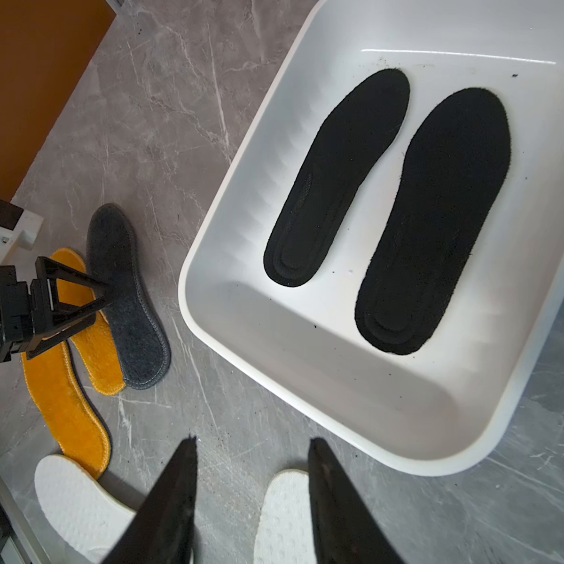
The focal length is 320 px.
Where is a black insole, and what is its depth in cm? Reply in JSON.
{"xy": [360, 128], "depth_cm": 32.1}
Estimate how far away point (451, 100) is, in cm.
29.3
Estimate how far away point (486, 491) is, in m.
0.223
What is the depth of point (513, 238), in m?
0.249
